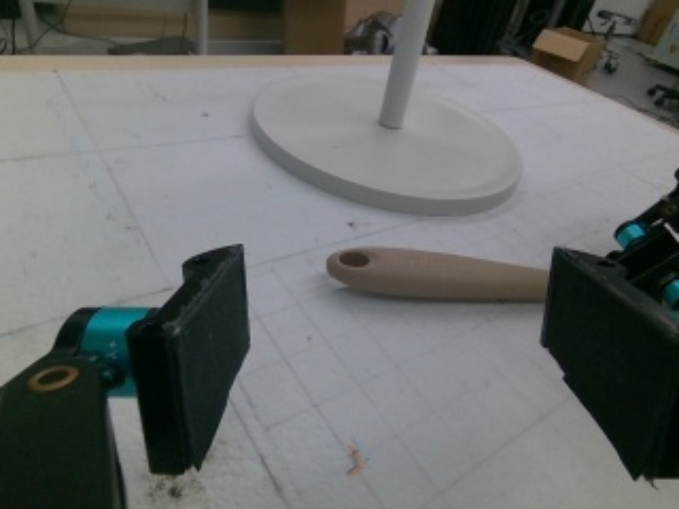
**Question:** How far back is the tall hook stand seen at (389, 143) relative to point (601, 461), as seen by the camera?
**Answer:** 164 mm.

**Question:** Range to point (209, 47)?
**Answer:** 2401 mm.

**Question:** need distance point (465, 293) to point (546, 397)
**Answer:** 58 mm.

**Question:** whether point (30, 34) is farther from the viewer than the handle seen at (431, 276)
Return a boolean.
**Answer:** True

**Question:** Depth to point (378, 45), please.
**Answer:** 2464 mm.

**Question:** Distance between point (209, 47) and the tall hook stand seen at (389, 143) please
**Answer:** 2401 mm.

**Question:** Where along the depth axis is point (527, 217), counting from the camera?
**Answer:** 308 mm.

